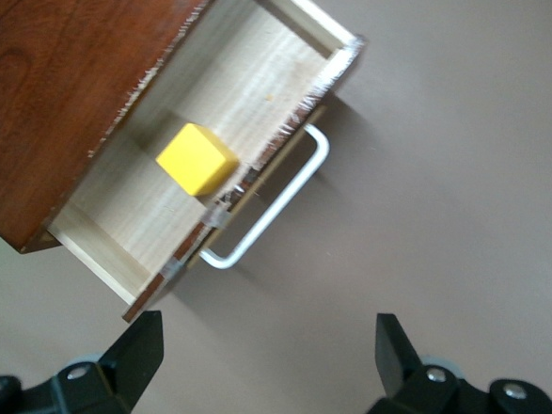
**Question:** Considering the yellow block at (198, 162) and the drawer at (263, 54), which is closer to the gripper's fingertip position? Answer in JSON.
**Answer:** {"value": "yellow block"}

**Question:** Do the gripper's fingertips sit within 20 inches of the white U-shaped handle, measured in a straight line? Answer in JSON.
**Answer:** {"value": true}

